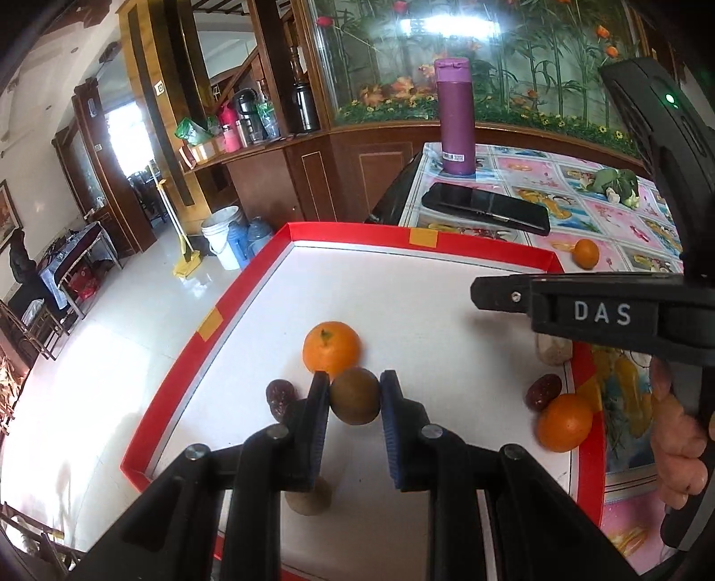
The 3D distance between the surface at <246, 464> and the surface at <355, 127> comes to 143.3 centimetres.
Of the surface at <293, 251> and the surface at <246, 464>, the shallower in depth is the surface at <246, 464>.
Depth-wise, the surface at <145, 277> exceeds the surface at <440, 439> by 204.9 centimetres.
